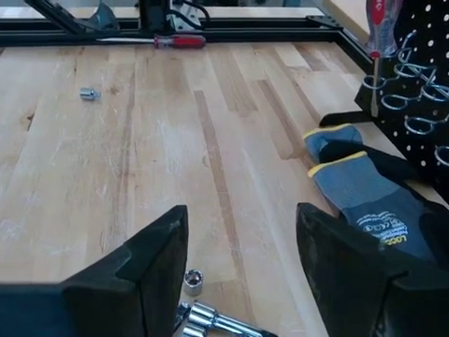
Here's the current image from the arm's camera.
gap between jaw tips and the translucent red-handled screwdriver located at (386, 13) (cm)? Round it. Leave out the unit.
29
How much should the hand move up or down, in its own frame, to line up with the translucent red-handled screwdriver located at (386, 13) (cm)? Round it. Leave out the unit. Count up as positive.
9
